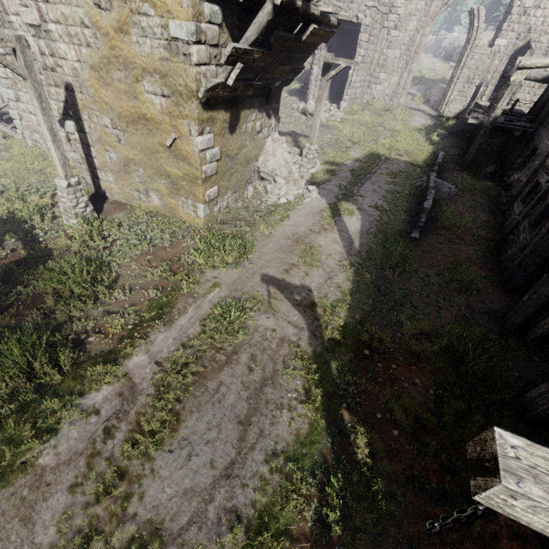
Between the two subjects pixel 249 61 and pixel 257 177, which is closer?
pixel 249 61

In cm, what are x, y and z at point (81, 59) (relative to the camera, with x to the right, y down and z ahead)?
(-569, -635, 811)

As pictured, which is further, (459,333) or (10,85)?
(10,85)

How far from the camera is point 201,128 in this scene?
7.96 m

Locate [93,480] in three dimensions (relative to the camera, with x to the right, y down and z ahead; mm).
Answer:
(-2868, 3262, 4340)

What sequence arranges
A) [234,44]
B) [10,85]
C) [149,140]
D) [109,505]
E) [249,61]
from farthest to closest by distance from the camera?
[10,85], [149,140], [249,61], [234,44], [109,505]

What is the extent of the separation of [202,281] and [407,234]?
25.7 ft

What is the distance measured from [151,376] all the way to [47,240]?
23.6 feet

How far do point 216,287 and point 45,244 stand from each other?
6.43m

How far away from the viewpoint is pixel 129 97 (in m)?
8.16

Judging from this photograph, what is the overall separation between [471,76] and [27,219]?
30.8 metres

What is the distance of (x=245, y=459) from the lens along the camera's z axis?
4.71m

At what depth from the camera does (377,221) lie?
35.8 ft

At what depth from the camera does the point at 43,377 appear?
576cm

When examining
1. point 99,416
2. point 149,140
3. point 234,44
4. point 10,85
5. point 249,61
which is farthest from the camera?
point 10,85

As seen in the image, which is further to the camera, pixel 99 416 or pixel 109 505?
pixel 99 416

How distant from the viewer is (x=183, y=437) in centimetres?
489

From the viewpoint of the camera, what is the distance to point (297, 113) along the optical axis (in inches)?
864

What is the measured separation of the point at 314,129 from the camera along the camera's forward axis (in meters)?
13.2

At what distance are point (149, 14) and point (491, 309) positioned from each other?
1206 cm

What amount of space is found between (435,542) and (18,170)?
62.1 ft

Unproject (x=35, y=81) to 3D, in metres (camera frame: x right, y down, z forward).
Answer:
(-6.34, -5.14, 7.29)

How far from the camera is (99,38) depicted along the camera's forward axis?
7.54 m
